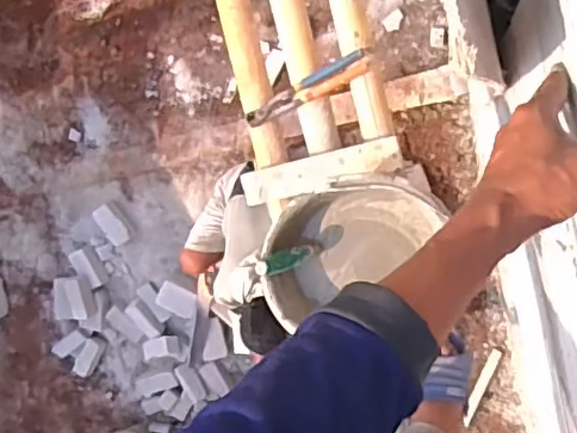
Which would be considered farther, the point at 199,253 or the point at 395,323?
the point at 199,253

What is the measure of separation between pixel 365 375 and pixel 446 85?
2.441 meters

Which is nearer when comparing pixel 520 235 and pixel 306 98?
pixel 520 235

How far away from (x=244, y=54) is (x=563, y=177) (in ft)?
2.746

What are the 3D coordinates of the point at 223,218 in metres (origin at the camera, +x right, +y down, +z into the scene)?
(-0.253, 0.010, 2.640)

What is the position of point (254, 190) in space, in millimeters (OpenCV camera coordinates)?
(-58, -45, 1166)

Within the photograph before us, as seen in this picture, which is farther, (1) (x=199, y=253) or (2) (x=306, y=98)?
(1) (x=199, y=253)

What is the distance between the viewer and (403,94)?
2.690 m

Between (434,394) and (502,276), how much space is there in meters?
1.897

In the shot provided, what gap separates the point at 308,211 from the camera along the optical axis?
99.8 centimetres

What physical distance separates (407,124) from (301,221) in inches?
73.49

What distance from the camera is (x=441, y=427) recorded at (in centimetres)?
106.1

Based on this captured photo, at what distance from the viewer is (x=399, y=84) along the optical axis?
2.668 metres

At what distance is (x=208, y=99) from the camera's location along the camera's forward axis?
2934mm

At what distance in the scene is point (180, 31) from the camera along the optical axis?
2.863m

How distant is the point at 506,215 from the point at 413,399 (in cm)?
13.6

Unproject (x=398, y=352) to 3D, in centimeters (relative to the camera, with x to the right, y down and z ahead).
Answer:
(5.9, 7.3, 35.6)

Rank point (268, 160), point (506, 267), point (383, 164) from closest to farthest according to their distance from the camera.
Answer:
1. point (383, 164)
2. point (268, 160)
3. point (506, 267)

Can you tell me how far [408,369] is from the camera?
1.194 ft

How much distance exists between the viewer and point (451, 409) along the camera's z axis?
1073 millimetres

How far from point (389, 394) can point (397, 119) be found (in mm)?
2505

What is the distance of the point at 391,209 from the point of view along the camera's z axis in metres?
1.005

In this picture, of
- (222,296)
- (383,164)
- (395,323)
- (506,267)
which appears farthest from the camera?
(506,267)
